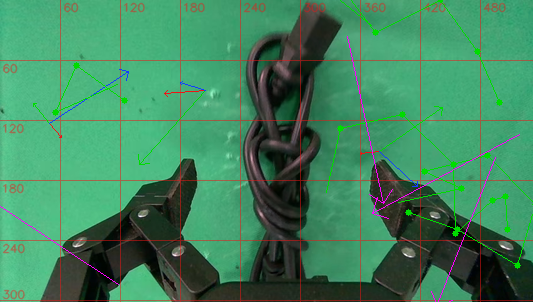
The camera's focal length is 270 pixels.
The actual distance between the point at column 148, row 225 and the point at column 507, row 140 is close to 20.3 cm.
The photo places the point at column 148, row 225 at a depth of 9.9 cm.
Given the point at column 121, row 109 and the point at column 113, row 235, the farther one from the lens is the point at column 121, row 109.
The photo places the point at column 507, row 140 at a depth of 16.4 cm.
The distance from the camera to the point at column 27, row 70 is 16.5 cm.
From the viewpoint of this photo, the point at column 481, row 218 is 17.6 cm away.
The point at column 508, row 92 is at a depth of 15.8 cm.
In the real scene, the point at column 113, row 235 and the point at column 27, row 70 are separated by 13.8 cm, point to point.
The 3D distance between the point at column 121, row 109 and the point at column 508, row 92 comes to 23.1 cm.
